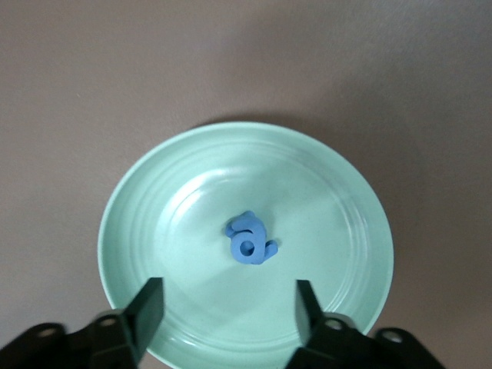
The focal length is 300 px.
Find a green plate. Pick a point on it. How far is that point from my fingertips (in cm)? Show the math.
Where the fingertips would meet: pixel (229, 300), depth ≈ 16.4 cm
Green plate: pixel (229, 318), depth ≈ 23.5 cm
Ahead = object depth - fingertip depth = 23.5 - 16.4 = 7.1 cm
Right of the fingertips ≈ -0.5 cm
Down from the fingertips ≈ 4.1 cm
Distance = √(ahead² + right² + down²) = √(7.1² + (-0.5)² + 4.1²) = 8.2 cm
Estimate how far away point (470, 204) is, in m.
0.208
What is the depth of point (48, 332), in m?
0.107
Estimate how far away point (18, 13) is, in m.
0.190
